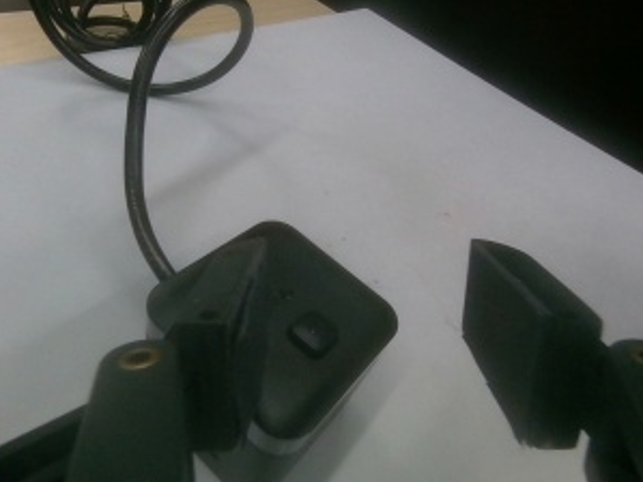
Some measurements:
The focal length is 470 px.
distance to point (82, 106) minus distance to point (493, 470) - 79 millimetres
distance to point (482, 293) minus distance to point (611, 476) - 28 millimetres
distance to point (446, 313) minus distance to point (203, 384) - 164 millimetres
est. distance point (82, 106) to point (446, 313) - 228 millimetres
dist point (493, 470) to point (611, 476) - 135 millimetres
